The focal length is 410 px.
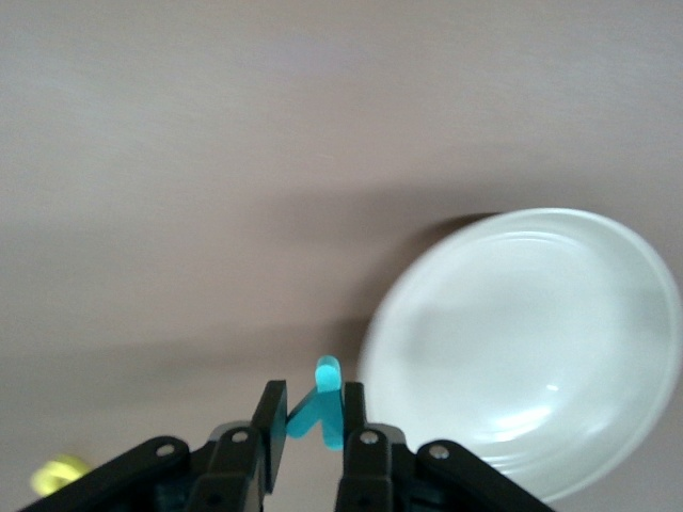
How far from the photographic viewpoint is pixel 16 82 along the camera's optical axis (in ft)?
0.676

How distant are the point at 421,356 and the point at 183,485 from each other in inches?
6.94

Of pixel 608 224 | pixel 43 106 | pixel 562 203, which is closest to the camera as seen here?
pixel 43 106

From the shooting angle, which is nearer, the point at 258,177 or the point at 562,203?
the point at 258,177

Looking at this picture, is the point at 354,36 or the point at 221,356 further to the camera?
the point at 221,356

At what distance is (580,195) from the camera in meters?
0.251

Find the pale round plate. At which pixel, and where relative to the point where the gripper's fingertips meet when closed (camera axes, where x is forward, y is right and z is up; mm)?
[533,353], offset (104, 134, -3)

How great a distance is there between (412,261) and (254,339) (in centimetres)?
10.6

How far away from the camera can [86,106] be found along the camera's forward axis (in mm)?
212

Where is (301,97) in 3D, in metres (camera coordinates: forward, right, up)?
(0.222, -0.023, 0.086)

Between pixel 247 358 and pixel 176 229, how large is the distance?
8.7 cm

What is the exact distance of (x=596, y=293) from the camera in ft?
0.859

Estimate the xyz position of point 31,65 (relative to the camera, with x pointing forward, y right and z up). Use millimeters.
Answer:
(205, -156, 96)

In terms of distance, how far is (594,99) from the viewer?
239mm

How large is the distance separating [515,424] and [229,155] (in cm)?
25.2

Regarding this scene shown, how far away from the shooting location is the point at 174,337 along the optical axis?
0.802 feet

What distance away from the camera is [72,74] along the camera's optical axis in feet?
0.681

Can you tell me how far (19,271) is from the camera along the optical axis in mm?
227
